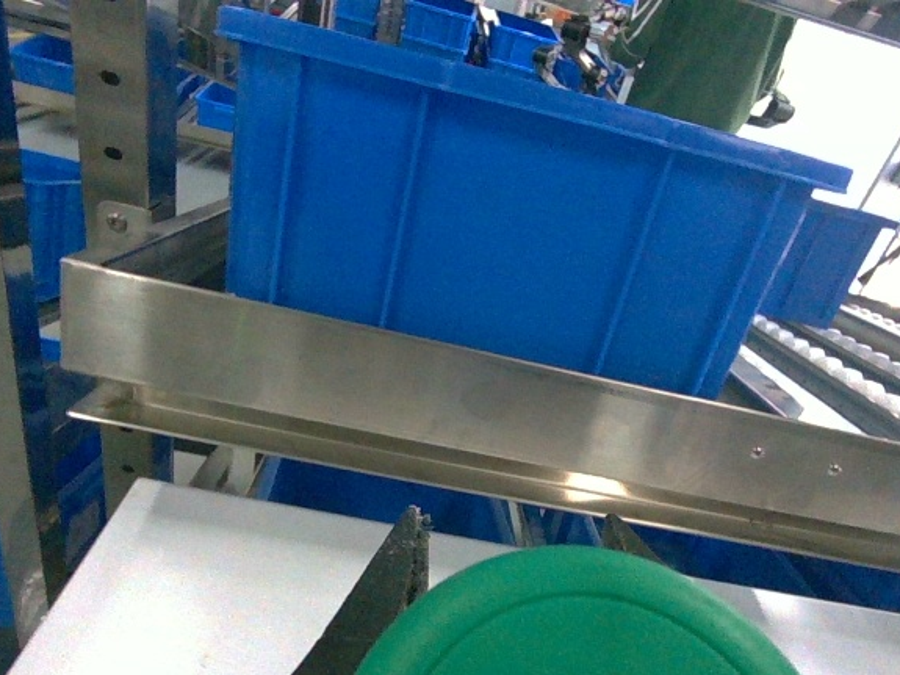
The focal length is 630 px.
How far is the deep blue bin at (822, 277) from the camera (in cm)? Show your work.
Actual size ≈ 16.8 cm
Edges: (801, 322), (854, 210)
Apparent size = √((854 − 801)² + (322 − 210)²) = 124 px
Depth = focal length × actual size ÷ apparent size = 630 × 16.8 ÷ 124 = 85.4 cm
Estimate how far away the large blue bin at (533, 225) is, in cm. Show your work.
Actual size ≈ 32.1 cm
Edges: (236, 151), (767, 284)
Apparent size = √((767 − 236)² + (284 − 151)²) = 547 px
Depth = focal length × actual size ÷ apparent size = 630 × 32.1 ÷ 547 = 37.0 cm
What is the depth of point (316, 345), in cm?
37.3
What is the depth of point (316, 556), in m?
0.44
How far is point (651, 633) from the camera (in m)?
0.07
